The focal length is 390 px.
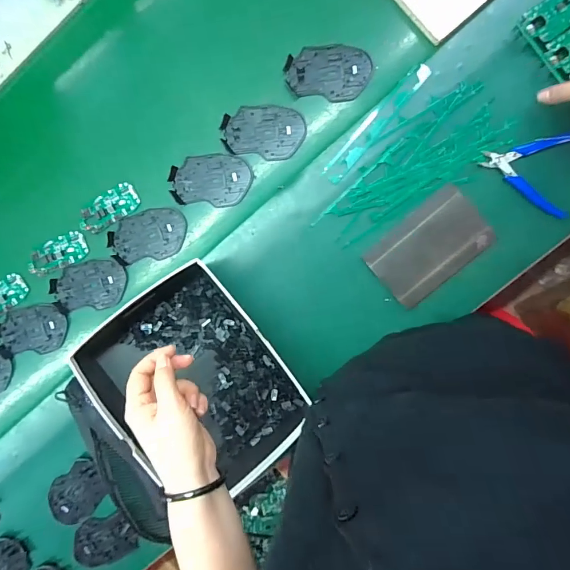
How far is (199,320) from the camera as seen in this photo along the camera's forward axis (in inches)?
21.67

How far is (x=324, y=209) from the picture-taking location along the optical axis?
0.536 m

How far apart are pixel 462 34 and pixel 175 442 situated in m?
0.579

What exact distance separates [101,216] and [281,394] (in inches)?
14.37

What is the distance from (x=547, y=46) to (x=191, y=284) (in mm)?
541

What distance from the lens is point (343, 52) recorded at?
0.514 meters

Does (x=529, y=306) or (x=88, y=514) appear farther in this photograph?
(x=529, y=306)

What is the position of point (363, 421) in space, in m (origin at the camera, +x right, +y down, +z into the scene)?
(0.059, 0.103, 0.311)

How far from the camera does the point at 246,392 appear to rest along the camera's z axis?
555 mm

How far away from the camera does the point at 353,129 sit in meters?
0.518

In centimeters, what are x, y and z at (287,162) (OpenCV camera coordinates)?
(0.2, -17.2, 53.6)

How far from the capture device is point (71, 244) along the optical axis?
0.572m

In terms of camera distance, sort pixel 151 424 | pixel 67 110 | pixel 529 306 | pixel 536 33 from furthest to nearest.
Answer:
pixel 529 306, pixel 67 110, pixel 536 33, pixel 151 424

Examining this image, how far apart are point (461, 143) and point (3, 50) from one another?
673mm

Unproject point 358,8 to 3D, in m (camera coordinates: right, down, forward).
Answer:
(0.099, -0.375, 0.511)

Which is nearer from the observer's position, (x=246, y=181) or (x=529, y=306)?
(x=246, y=181)

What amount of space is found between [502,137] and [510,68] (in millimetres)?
88

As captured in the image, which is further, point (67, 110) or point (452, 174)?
point (67, 110)

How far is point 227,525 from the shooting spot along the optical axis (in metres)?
0.360

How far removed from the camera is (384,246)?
1.756 feet

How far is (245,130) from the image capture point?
21.14 inches

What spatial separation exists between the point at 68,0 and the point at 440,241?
63.0 centimetres

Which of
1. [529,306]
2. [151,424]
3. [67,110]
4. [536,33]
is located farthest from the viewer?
[529,306]
